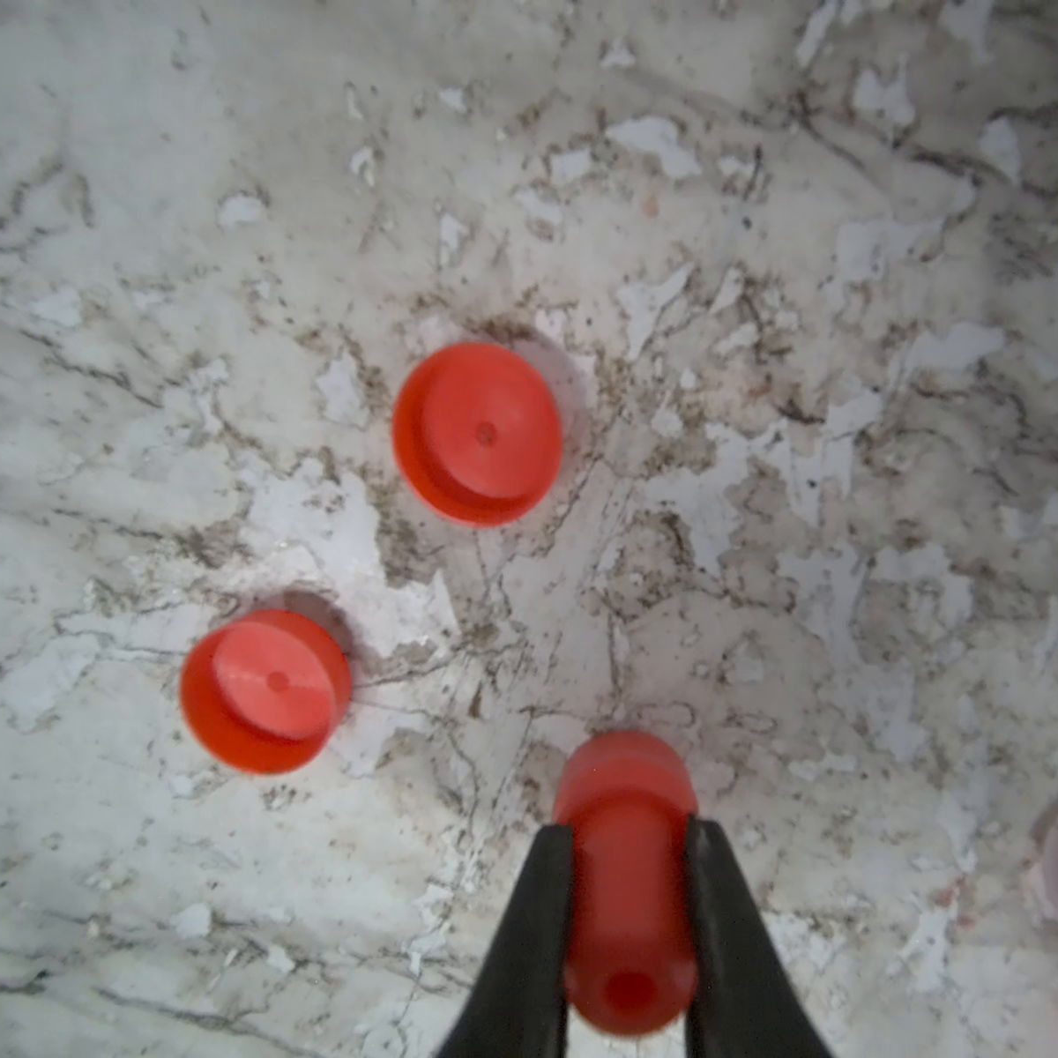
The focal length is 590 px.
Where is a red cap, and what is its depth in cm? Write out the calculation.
Position in the image: (476, 424)
Edge pixels: (393, 434), (562, 434)
Apparent size = 562 - 393 = 169 px
Real size: about 2.6 cm
Distance = focal length * real size / apparent size = 590 * 2.6 / 169 = 9.1 cm
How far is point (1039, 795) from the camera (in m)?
0.115
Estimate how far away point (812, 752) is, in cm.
11.2
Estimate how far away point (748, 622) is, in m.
0.107
